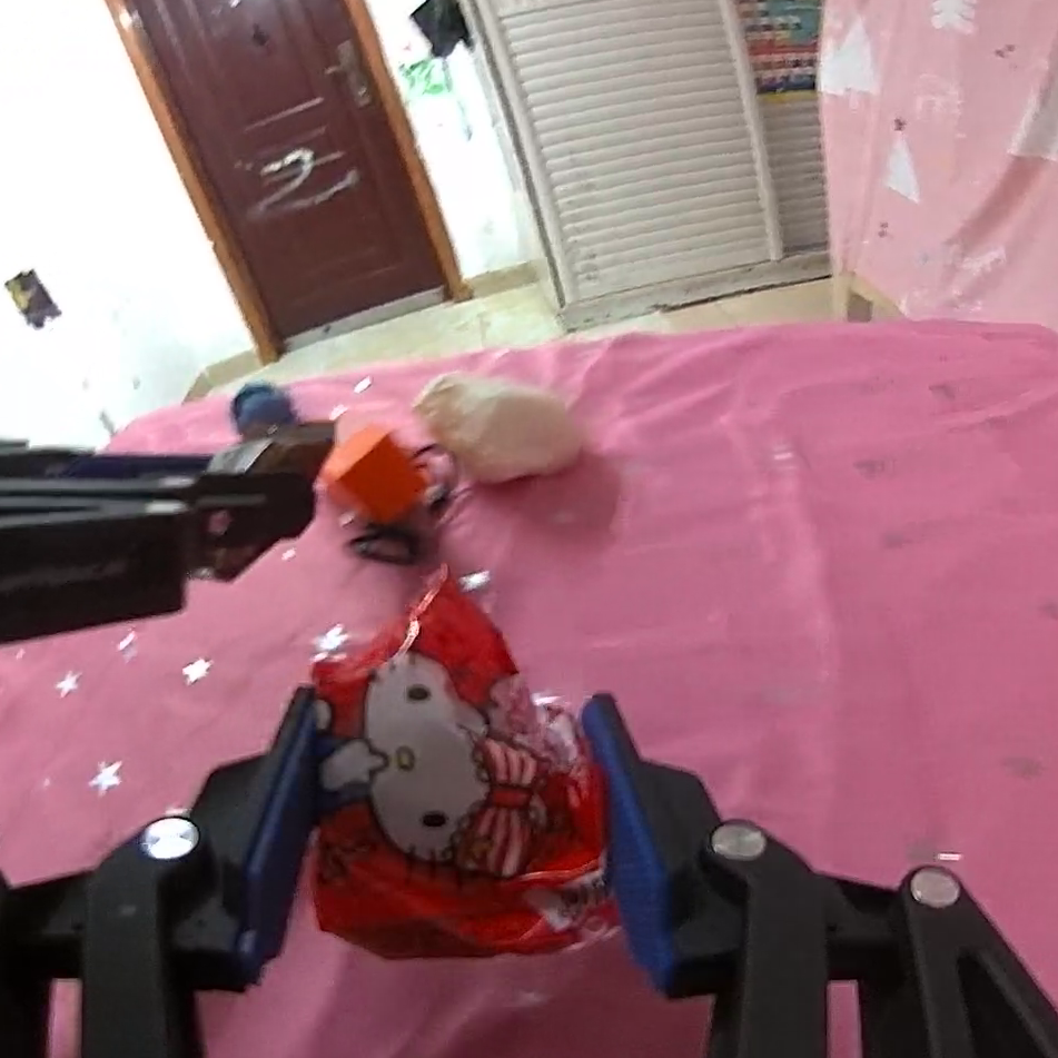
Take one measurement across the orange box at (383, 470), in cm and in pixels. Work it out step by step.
True span ≈ 2.6 cm
Edge pixels: (346, 506), (405, 450)
Span in pixels = √((405 - 346)² + (506 - 450)²) = 81 px
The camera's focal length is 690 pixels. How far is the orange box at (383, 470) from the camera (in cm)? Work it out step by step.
Depth = focal length · true span / span in pixels = 690 · 2.6 / 81 = 22.1 cm
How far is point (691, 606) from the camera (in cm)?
18.9
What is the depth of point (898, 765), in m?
0.13
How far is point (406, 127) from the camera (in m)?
2.18
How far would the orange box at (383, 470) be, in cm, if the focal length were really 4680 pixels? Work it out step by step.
Depth = focal length · true span / span in pixels = 4680 · 2.6 / 81 = 150.2 cm
